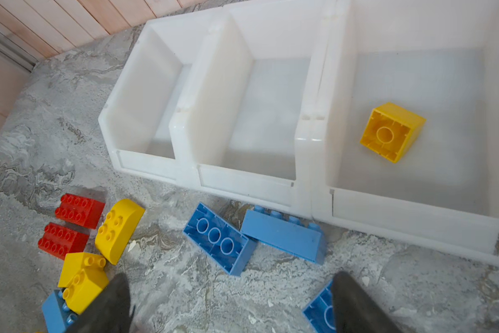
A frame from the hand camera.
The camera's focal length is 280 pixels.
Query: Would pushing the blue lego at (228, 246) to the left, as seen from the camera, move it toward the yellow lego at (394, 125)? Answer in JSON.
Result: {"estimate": "no"}
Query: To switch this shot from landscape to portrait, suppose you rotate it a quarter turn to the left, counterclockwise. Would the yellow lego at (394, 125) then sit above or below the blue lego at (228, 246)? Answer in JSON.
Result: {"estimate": "above"}
